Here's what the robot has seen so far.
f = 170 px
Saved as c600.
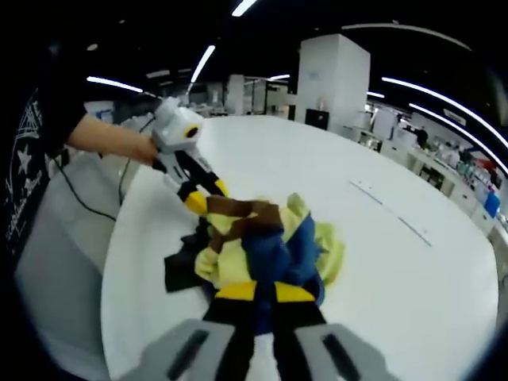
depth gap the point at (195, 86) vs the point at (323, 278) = 13.4 ft
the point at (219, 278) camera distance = 0.4 ft
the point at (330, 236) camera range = 0.7 ft
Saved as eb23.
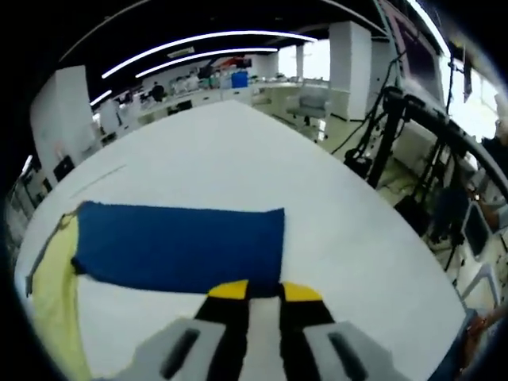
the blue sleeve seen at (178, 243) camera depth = 0.5 ft
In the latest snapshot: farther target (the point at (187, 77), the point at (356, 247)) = the point at (187, 77)
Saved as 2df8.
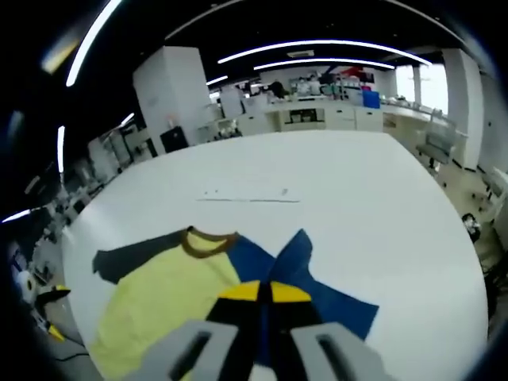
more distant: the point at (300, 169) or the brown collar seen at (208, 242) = the point at (300, 169)
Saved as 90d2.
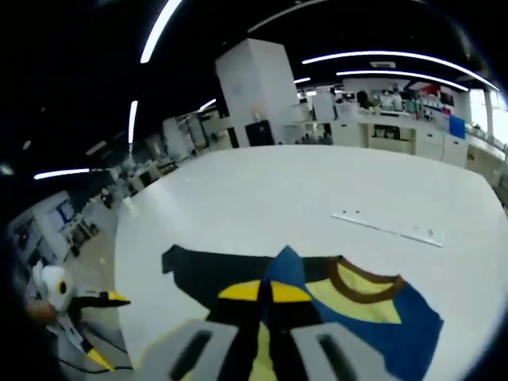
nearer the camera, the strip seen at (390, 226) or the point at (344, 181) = the strip seen at (390, 226)
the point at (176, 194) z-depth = 2.8 ft
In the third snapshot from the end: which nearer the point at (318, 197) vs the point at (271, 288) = the point at (271, 288)
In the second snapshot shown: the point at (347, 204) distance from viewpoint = 0.6 ft
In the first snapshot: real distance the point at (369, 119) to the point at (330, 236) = 9.0 ft
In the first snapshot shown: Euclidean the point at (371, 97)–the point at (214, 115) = 18.9 ft
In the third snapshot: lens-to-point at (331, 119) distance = 6.0 ft
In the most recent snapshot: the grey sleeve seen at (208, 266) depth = 1.1 ft
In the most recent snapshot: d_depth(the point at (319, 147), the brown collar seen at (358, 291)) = 2.2 ft
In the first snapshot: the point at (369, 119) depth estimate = 6.4 ft
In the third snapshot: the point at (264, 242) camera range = 1.0 ft
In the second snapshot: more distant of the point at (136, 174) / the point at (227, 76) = the point at (227, 76)
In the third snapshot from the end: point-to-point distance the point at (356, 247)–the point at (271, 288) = 0.3 ft
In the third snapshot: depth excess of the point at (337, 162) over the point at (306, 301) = 1.3 ft
